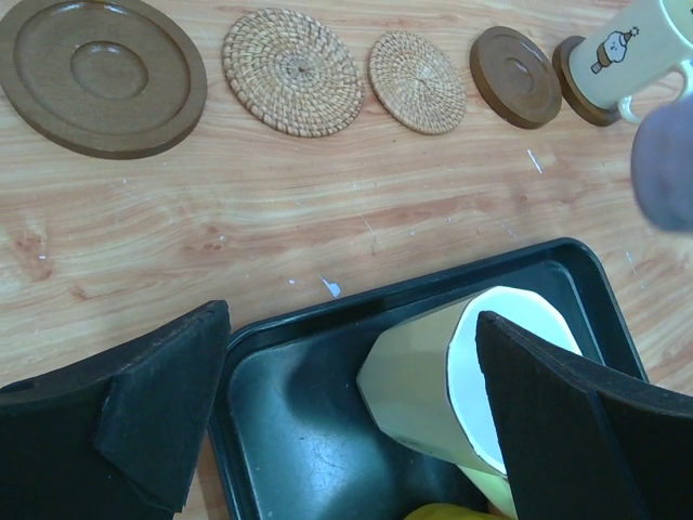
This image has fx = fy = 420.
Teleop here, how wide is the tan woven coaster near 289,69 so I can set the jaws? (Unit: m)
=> 0.106
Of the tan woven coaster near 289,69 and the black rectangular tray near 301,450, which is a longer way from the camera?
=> tan woven coaster
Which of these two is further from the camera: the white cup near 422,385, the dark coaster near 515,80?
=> dark coaster
